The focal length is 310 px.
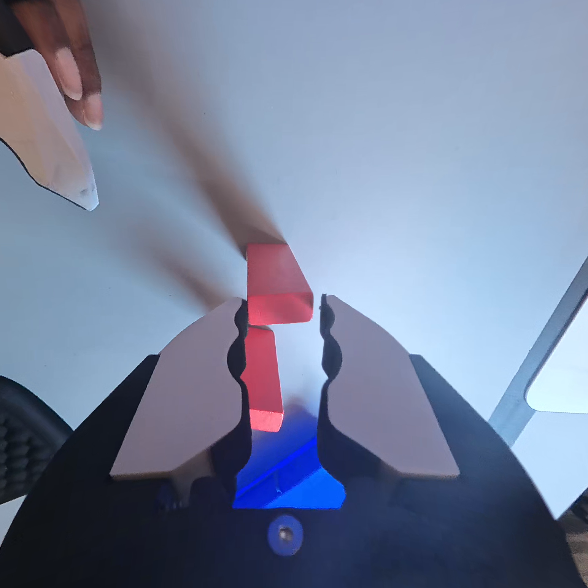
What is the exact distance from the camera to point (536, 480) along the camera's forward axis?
363mm

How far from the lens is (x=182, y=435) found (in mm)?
66

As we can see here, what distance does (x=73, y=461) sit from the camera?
60mm

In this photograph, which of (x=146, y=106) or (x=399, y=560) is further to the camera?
(x=146, y=106)

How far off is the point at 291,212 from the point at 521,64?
15.5 centimetres

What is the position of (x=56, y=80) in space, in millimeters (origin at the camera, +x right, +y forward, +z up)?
(-90, 120, 79)

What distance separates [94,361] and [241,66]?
22.6 cm

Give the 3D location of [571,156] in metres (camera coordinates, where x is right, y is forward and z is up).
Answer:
(0.182, 0.218, 0.088)

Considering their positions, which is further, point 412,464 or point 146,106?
point 146,106

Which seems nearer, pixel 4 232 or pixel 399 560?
pixel 399 560

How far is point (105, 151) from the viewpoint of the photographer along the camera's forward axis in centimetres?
18.4

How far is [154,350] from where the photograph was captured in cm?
23.7

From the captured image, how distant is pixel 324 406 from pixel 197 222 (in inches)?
6.54

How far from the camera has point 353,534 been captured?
0.046 meters

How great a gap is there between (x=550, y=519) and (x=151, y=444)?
79mm

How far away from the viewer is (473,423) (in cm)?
7.2

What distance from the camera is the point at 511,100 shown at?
0.658 feet

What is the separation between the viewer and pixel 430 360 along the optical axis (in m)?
0.272

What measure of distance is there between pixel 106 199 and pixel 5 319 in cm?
12.0

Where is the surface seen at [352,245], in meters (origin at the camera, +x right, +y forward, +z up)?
(0.040, 0.223, 0.033)

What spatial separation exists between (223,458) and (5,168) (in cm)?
22.0
